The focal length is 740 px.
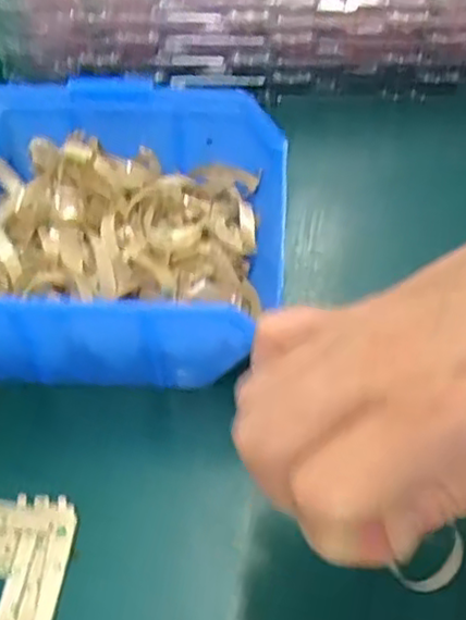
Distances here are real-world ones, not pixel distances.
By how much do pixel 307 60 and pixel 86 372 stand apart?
221 millimetres

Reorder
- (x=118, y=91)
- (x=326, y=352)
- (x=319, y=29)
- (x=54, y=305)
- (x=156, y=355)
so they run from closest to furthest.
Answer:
1. (x=326, y=352)
2. (x=54, y=305)
3. (x=156, y=355)
4. (x=118, y=91)
5. (x=319, y=29)

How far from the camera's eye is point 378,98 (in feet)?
1.42

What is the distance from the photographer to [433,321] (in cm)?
19.4

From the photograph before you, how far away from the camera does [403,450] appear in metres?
0.18

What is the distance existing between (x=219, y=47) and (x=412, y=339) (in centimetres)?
26.9

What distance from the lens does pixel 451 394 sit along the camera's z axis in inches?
7.00

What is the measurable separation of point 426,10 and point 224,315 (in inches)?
9.32

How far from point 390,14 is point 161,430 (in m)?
0.25

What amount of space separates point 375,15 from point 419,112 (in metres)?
0.07

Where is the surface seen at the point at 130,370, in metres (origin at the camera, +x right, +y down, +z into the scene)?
(-0.041, 0.025, 0.300)

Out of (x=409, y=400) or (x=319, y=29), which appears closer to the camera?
(x=409, y=400)

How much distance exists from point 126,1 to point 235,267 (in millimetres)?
167

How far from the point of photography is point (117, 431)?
0.31 m

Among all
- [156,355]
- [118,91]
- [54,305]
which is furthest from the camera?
[118,91]

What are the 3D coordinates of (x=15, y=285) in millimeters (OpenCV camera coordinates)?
(-85, -9, 296)

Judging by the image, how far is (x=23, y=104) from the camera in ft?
1.09

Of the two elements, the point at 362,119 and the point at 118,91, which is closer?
the point at 118,91

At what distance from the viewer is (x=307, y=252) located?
1.189 ft

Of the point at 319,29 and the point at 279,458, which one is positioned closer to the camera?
the point at 279,458

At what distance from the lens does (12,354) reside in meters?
0.30

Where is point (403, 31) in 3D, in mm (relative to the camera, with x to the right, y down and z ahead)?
(93, -150, 403)

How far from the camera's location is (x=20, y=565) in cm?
26.7
